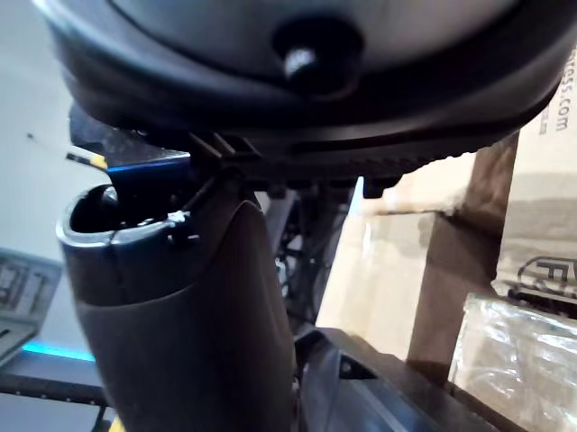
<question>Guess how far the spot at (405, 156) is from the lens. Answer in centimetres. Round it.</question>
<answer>I'd estimate 6 centimetres.</answer>
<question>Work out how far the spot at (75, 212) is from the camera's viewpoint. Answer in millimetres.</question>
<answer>Its depth is about 57 millimetres.</answer>
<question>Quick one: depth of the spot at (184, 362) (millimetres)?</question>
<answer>56 millimetres or so.</answer>
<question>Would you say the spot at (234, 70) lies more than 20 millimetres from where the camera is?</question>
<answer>Yes</answer>
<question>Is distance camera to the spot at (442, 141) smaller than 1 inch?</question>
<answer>No</answer>
